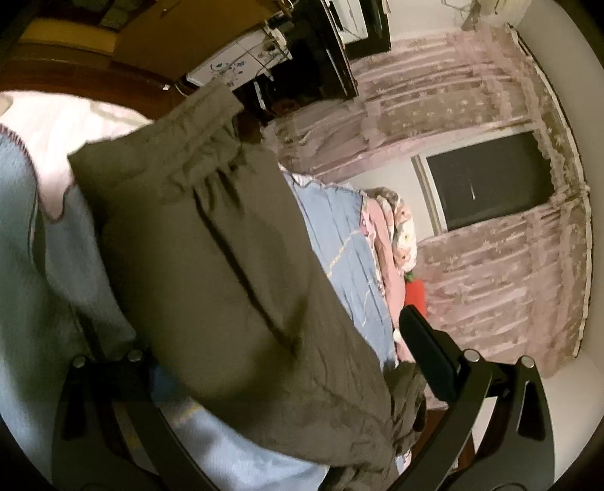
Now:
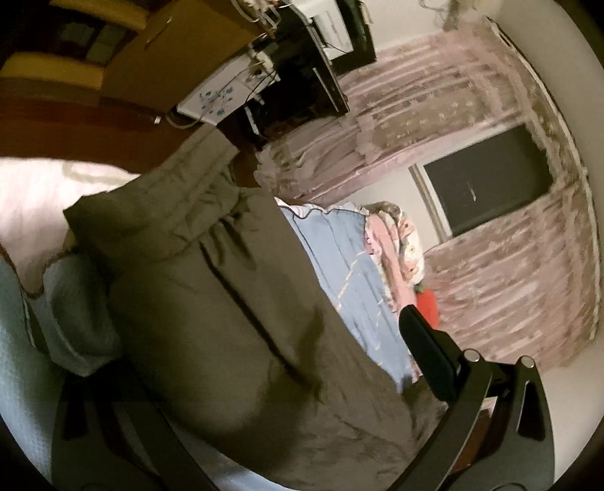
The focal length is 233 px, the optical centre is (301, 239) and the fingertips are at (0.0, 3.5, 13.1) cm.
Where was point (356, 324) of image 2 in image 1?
[345, 295]
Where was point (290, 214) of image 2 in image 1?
[290, 180]
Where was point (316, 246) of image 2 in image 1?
[313, 214]
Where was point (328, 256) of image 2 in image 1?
[324, 227]
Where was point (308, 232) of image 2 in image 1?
[306, 201]
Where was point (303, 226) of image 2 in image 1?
[302, 194]
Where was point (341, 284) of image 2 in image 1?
[334, 255]
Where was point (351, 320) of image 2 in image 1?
[340, 289]
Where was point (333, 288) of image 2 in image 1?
[326, 256]
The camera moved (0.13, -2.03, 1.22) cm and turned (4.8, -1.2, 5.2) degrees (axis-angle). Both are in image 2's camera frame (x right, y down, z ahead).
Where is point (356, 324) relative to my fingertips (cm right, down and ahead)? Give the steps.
Match in image 1: (345, 295)
Lens distortion: too large to triangulate
Depth by eye ≈ 36.0 cm
Right of the camera ≈ 9.1 cm
Down from the camera ≈ 14.2 cm
Offset = (right, down, depth) - fingertips = (9.1, 14.2, 36.0) - (0.0, 3.5, 13.1) = (9.1, 10.7, 22.9) cm
Would the fingertips close on that exact spot? no
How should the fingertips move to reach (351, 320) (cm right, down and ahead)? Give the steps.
Match in image 1: (340, 289)
Lens distortion: too large to triangulate
Depth by eye ≈ 33.9 cm
Right of the camera ≈ 7.6 cm
Down from the camera ≈ 12.6 cm
Offset = (right, down, depth) - fingertips = (7.6, 12.6, 33.9) - (0.0, 3.5, 13.1) = (7.6, 9.1, 20.8) cm
Would the fingertips close on that exact spot? no
